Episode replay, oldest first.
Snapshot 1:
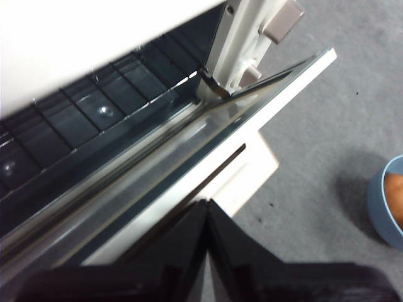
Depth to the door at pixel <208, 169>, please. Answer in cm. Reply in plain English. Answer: From where the picture was taken, the door at pixel <208, 169> is about 11.7 centimetres away.
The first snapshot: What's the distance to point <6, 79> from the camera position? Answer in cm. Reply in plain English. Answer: The range from the camera to point <6, 79> is 10.6 centimetres.
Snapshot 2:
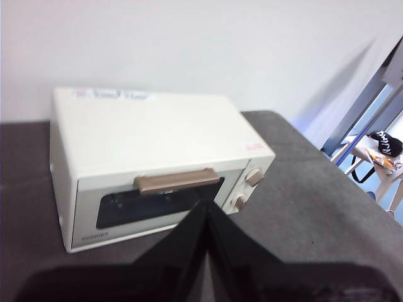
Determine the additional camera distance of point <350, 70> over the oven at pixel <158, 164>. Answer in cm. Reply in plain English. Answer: Behind the oven at pixel <158, 164>, at a greater camera distance, sits point <350, 70>, by 80.9 centimetres.
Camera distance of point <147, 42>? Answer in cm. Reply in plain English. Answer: From where the picture was taken, point <147, 42> is about 66.7 centimetres away.
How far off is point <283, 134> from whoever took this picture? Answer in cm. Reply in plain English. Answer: Point <283, 134> has a depth from the camera of 104.8 centimetres.
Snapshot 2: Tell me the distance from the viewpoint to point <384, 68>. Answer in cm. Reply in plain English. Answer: Relative to the camera, point <384, 68> sits at a depth of 135.6 centimetres.
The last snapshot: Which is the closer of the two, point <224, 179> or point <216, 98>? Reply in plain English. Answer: For point <224, 179> versus point <216, 98>, closer to the camera is point <224, 179>.
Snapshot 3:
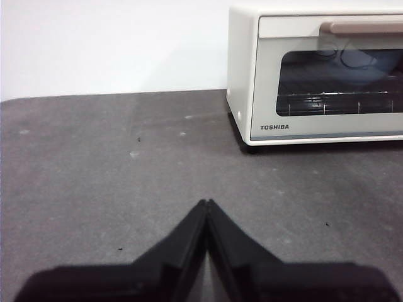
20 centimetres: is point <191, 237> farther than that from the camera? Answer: no
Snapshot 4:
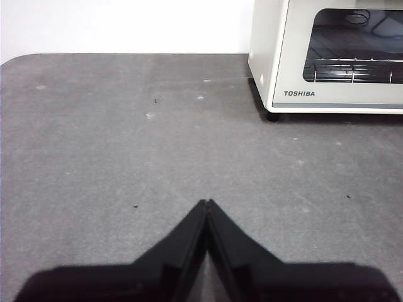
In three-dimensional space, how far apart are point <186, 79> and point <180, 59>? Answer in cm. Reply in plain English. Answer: Point <186, 79> and point <180, 59> are 12.3 centimetres apart.
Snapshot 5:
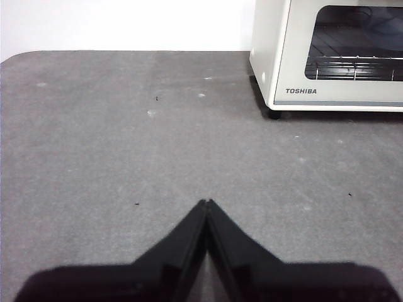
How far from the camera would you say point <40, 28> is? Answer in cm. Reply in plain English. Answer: The depth of point <40, 28> is 64.6 centimetres.
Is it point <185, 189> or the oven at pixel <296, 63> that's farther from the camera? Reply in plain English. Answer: When point <185, 189> and the oven at pixel <296, 63> are compared by camera distance, the farther is the oven at pixel <296, 63>.
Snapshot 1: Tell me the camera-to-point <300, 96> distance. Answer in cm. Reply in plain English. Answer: Point <300, 96> lies at roughly 39.7 centimetres from the camera.
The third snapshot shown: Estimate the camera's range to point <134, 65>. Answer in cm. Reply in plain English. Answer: Along the camera's viewing axis, point <134, 65> is 68.5 centimetres out.
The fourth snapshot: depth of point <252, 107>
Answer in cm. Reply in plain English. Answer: The depth of point <252, 107> is 46.2 centimetres.
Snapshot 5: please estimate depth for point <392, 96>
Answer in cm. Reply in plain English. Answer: Seen from the camera, point <392, 96> lies at a depth of 38.3 centimetres.
